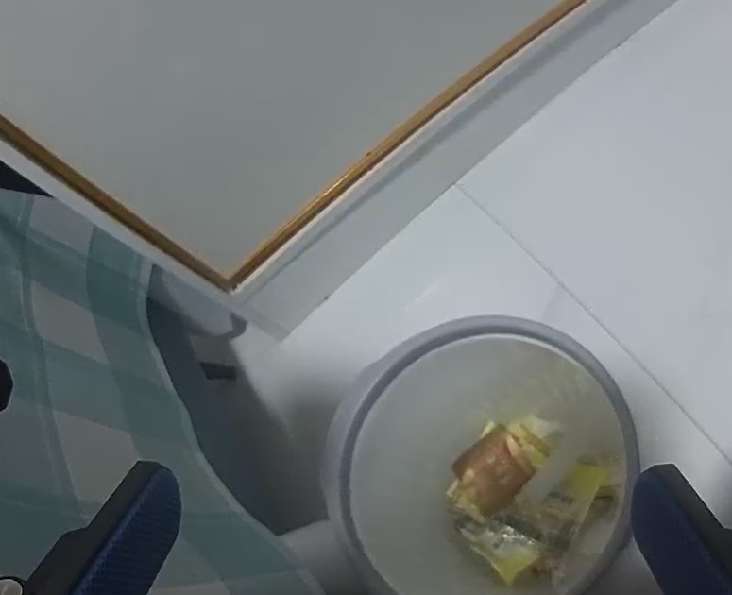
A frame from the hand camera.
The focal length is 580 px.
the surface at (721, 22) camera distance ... 63.3 cm.
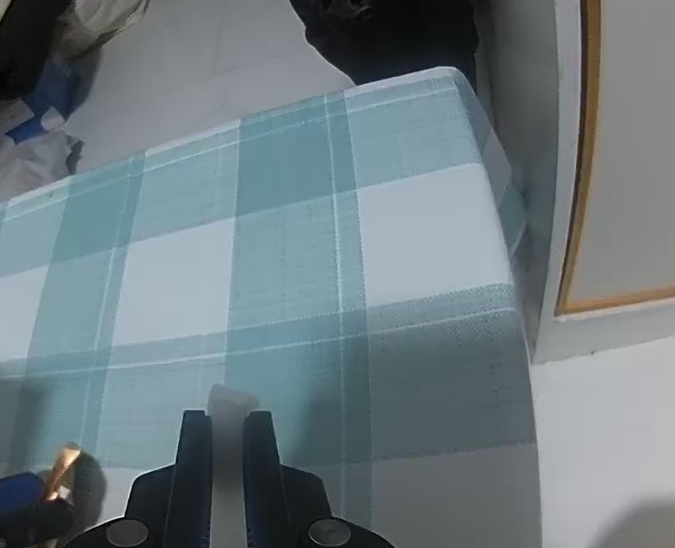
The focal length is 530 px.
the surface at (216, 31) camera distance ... 126.1 cm.
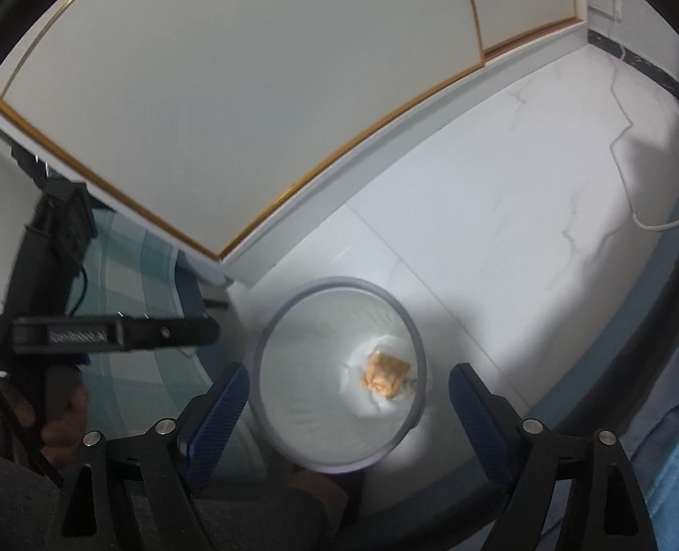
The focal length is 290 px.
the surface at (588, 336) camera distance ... 34.9 cm.
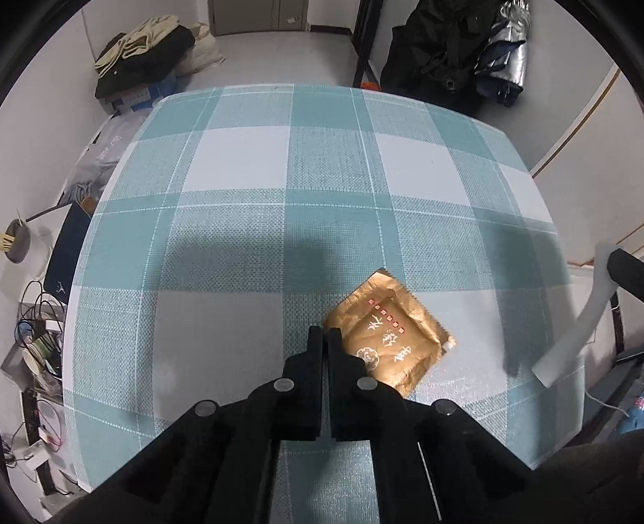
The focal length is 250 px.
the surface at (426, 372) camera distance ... 11.9 cm.
